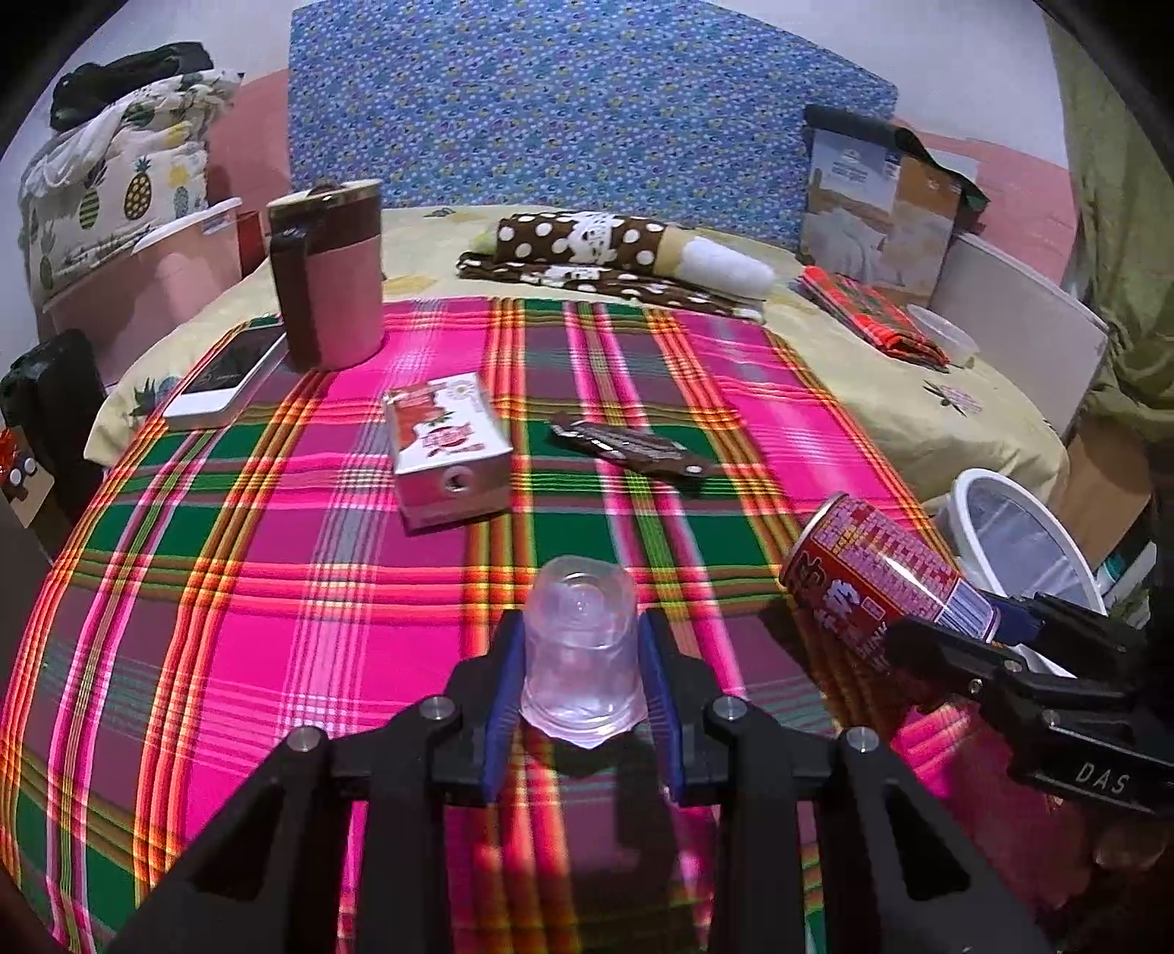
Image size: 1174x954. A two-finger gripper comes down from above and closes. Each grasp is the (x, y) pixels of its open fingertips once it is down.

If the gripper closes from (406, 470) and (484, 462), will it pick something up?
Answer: No

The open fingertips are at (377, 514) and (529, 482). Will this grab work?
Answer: Yes

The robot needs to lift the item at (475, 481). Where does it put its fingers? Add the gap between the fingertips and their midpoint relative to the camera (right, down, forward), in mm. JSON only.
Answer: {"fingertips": [[373, 474], [514, 447]], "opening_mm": 74, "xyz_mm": [-67, -23, 217]}

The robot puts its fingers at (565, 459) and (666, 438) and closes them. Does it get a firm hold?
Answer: No

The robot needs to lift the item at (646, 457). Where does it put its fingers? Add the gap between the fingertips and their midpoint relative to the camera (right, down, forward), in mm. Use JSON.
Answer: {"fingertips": [[594, 481], [639, 420]], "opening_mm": 64, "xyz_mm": [21, -32, 248]}

